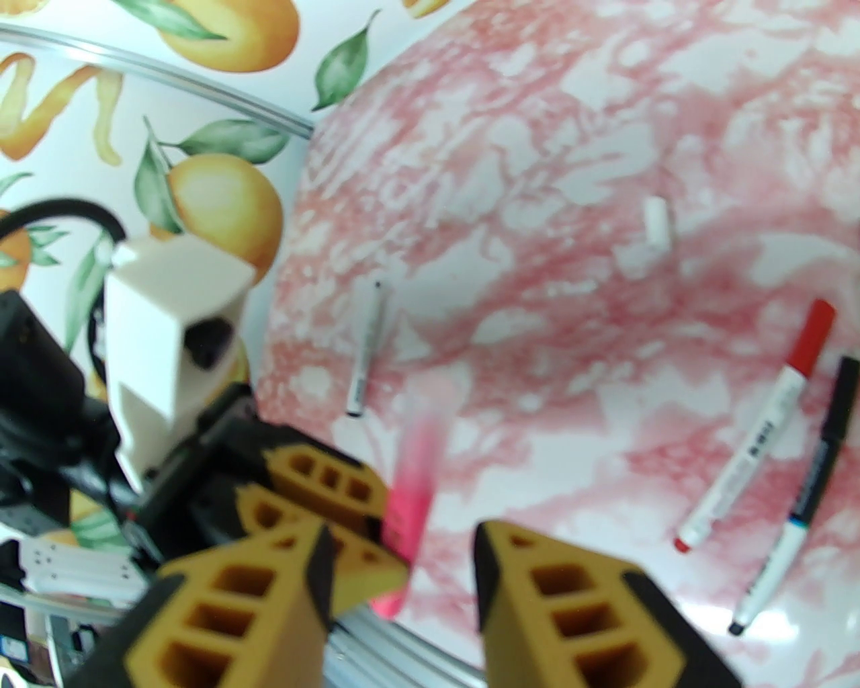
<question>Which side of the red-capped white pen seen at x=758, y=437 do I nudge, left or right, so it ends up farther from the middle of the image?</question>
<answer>Left</answer>
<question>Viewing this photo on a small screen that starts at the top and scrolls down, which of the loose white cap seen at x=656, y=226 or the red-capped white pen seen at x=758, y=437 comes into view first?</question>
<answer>The loose white cap</answer>
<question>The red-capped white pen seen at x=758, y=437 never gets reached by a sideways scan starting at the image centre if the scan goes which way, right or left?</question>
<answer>Left</answer>
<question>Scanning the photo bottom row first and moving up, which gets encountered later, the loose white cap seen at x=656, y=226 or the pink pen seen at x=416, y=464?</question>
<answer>The loose white cap</answer>
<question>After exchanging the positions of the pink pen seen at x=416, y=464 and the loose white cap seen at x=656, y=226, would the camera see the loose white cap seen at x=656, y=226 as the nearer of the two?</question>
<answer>Yes</answer>
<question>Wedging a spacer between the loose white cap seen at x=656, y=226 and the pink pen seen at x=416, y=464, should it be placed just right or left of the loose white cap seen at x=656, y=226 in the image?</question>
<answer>Left</answer>
